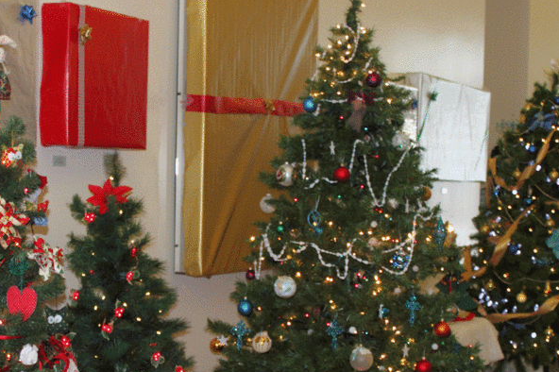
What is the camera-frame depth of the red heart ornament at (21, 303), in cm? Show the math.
Edges: (26, 286), (26, 320)
Physical span across the view ≈ 9.1 cm
Span in the image = 320 - 286 = 34 px
Focal length ≈ 910 px
Distance = focal length × physical span / span in the image = 910 × 9.1 / 34 = 243.6 cm
